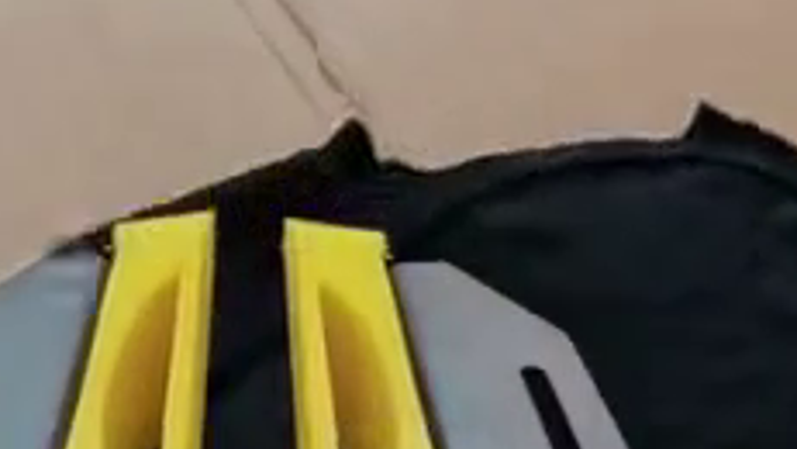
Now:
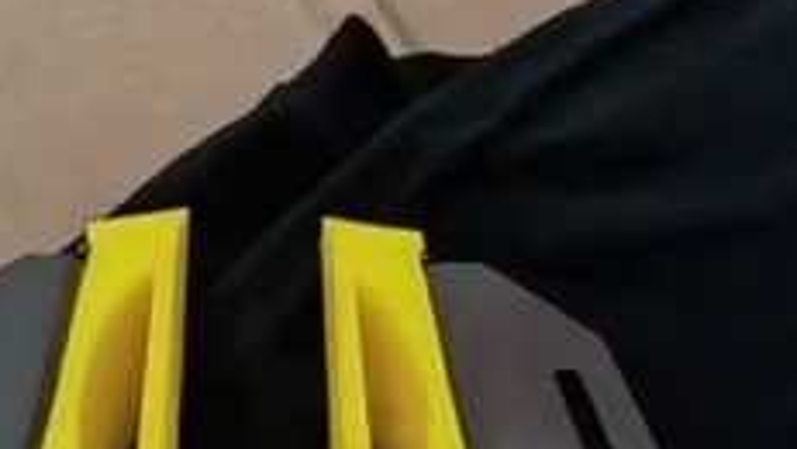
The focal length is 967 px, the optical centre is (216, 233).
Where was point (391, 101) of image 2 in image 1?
[370, 180]
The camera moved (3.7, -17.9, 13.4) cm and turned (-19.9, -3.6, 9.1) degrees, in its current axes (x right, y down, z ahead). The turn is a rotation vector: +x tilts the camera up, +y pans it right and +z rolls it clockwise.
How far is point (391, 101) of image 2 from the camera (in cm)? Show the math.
Same point in image 1: (370, 180)
Lens distortion: small
Without the rotation = (370, 180) rotated by (19.9, 3.6, -9.1) degrees = (410, -213)
Parallax in y = -213 - 101 = -314 px
Pixels from centre = -213 - 233 = -446 px
Depth = (focal length * move down - pixels from centre * move ahead) / parallax = (967 * (-17.9) - (-446) * 13.4) / (-314) = (-17309.3 - (-5976.4)) / (-314) = -11332.9 / (-314) = 36.1 cm
